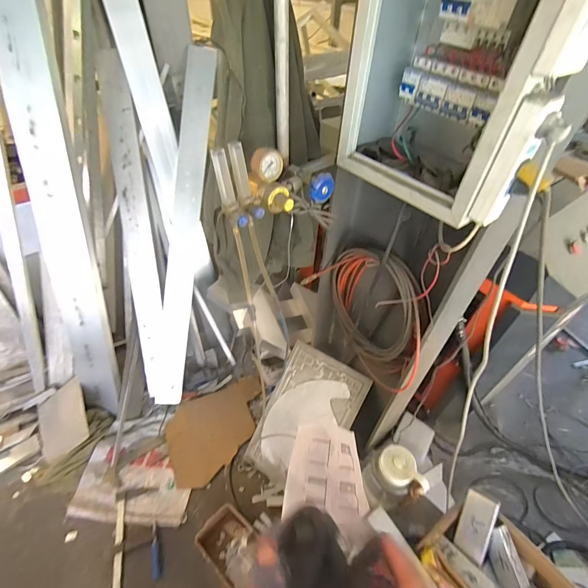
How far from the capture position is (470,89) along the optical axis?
0.537 meters

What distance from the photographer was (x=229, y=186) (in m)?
0.585

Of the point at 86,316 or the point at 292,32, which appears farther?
the point at 86,316

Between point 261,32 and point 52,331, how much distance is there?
1425mm

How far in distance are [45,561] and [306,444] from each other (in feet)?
3.757

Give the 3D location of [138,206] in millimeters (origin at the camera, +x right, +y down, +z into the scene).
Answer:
(-679, -381, 1420)

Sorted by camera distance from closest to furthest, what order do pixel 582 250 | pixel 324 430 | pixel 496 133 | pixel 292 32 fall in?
pixel 496 133 < pixel 292 32 < pixel 324 430 < pixel 582 250

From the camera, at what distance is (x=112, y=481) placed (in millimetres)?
1318

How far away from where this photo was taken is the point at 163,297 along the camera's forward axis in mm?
1507

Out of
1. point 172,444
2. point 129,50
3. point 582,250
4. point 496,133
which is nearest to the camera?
point 496,133

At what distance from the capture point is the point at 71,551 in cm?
117.7

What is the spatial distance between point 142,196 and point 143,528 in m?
1.330

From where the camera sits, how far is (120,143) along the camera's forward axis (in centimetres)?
134.8

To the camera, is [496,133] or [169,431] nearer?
[496,133]

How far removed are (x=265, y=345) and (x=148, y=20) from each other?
4.386 ft

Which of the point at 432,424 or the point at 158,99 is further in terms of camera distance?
the point at 432,424

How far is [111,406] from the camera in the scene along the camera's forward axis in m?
1.444

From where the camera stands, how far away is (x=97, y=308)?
1275 mm

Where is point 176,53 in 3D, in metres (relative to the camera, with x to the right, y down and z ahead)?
(-0.479, -0.984, 1.333)

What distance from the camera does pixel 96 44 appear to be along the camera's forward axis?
4.102 feet

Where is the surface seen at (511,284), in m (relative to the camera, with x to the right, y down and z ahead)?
(0.644, -0.029, 0.963)

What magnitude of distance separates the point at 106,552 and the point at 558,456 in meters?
1.892

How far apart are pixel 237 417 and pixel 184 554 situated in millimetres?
523
